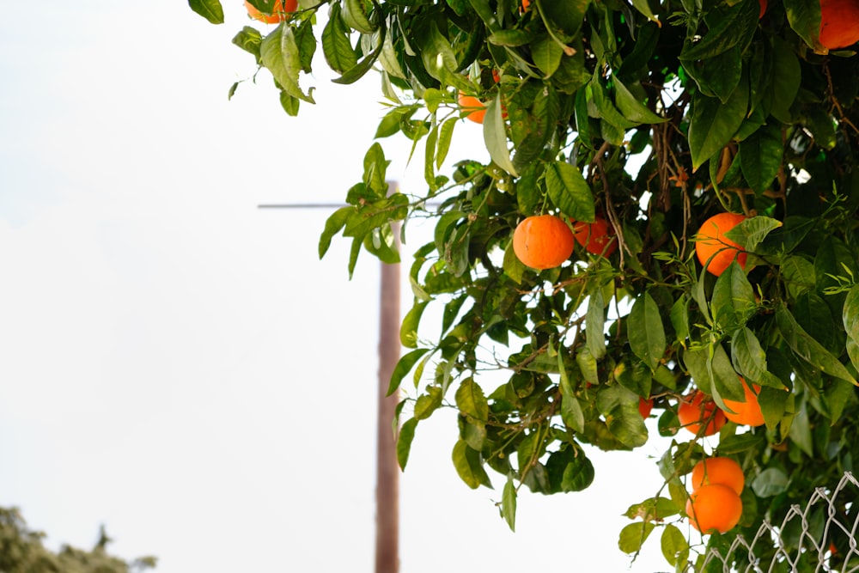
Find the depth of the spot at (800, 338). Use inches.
53.1 in

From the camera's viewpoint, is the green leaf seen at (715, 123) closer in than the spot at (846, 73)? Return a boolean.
True

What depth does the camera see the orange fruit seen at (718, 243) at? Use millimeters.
1466 mm

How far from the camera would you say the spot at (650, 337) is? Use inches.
58.8 in

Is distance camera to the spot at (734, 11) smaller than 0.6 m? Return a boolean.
False

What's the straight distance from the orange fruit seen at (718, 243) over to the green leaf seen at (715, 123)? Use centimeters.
16.6 cm

